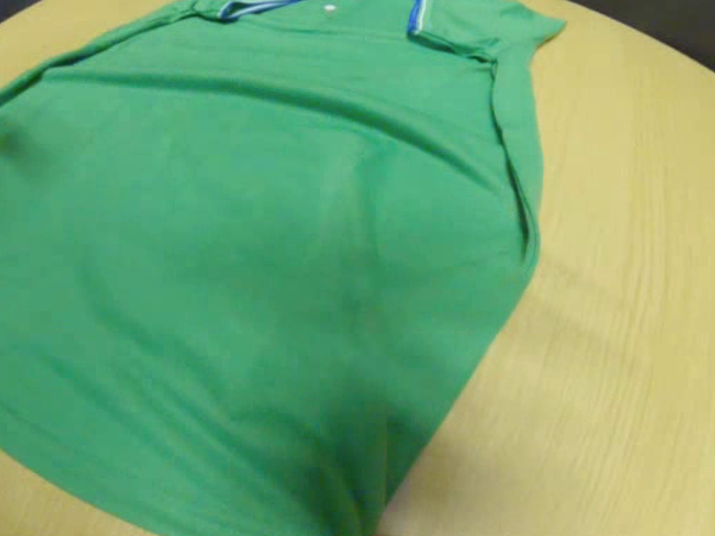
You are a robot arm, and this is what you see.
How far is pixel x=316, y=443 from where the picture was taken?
13.2 cm
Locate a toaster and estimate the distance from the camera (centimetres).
not found
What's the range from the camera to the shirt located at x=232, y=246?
17.4 cm
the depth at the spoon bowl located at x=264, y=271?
spoon bowl not visible
